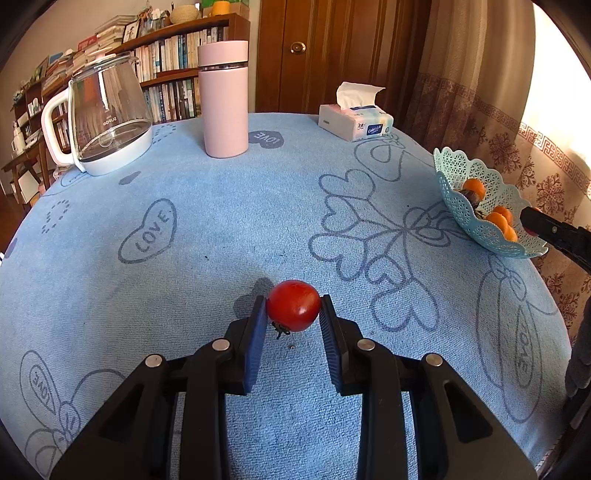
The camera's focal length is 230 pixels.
Prompt: I want to know how far the tissue pack at 355,119 is from the camera. Roughly is fine. Answer in a sentence.
Response: The range from the camera to the tissue pack at 355,119 is 33 centimeters.

Prompt: I want to know how far the red tomato at 292,302 is from the camera. Roughly is fine. Answer in a sentence.
Response: The range from the camera to the red tomato at 292,302 is 11 centimeters.

Prompt: I want to know how far the mint lattice fruit basket is from the camera. Roughly is fine. Answer in a sentence.
Response: The range from the camera to the mint lattice fruit basket is 29 centimeters.

Prompt: I want to know how far the pink tumbler is from the camera. Roughly is fine. Answer in a sentence.
Response: The range from the camera to the pink tumbler is 19 centimeters.

Prompt: Before the grasp: does the red tomato at 292,302 fit within a 6 centimeters grip aperture? Return a boolean.
Response: true

Prompt: Any idea how far the tissue pack at 355,119 is from the red tomato at 292,302? Roughly is fine. Answer in a sentence.
Response: Measured point to point, the tissue pack at 355,119 and the red tomato at 292,302 are 34 centimeters apart.

